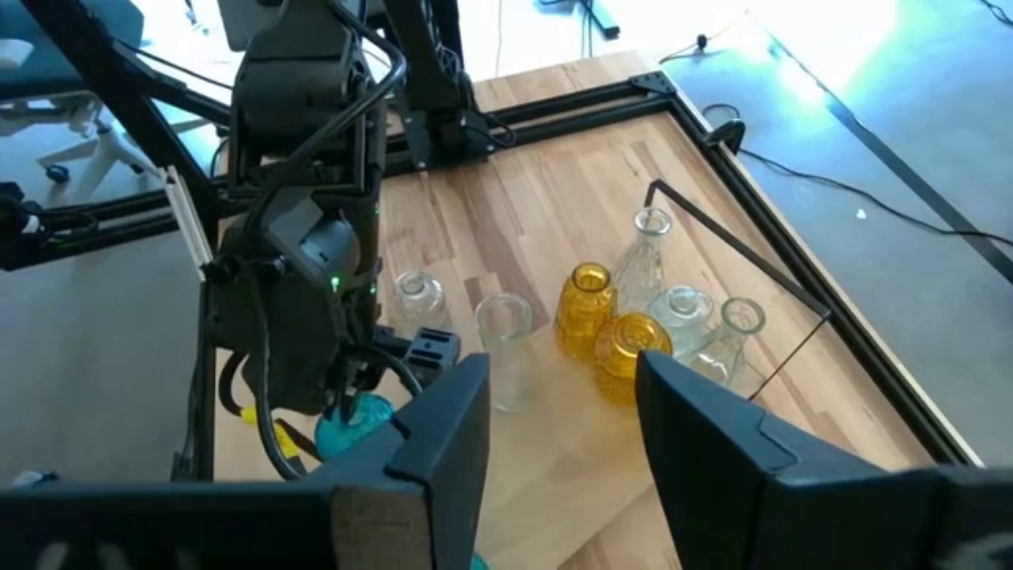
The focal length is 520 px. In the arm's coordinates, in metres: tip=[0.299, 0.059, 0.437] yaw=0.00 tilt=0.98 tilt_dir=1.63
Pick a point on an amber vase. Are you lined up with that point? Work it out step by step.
Amber vase: pixel (586, 311)
Going straight down, the gripper lands: below the picture
Offset right in the picture: about 0.030 m
Offset up in the picture: about 0.219 m
Picture right, in the arm's axes = (cos(yaw), sin(yaw)) = (cos(0.00), sin(0.00)) = (1.000, 0.000)
Picture up, in the arm's axes = (-sin(yaw), cos(yaw)) = (0.000, 1.000)
Move = offset right * picture right + offset up * picture up = 0.030 * (1.000, 0.000) + 0.219 * (0.000, 1.000) = (0.030, 0.219) m
Goal = tip + move = (0.299, 0.059) + (0.030, 0.219) = (0.329, 0.278) m
Length of the move = sqrt(0.030^2 + 0.219^2) = 0.221 m
Lined up (within 0.02 m)? 0.221 >= 0.02, so no
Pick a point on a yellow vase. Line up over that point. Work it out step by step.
Yellow vase: pixel (630, 333)
Going straight down, the gripper lands: below the picture
Offset right in the picture: about 0.068 m
Offset up in the picture: about 0.189 m
Picture right, in the arm's axes = (cos(yaw), sin(yaw)) = (cos(0.00), sin(0.00)) = (1.000, 0.000)
Picture up, in the arm's axes = (-sin(yaw), cos(yaw)) = (0.000, 1.000)
Move = offset right * picture right + offset up * picture up = 0.068 * (1.000, 0.000) + 0.189 * (0.000, 1.000) = (0.068, 0.189) m
Goal = tip + move = (0.299, 0.059) + (0.068, 0.189) = (0.367, 0.248) m
Length of the move = sqrt(0.068^2 + 0.189^2) = 0.201 m
Already lined up (within 0.02 m)? 0.201 >= 0.02, so no
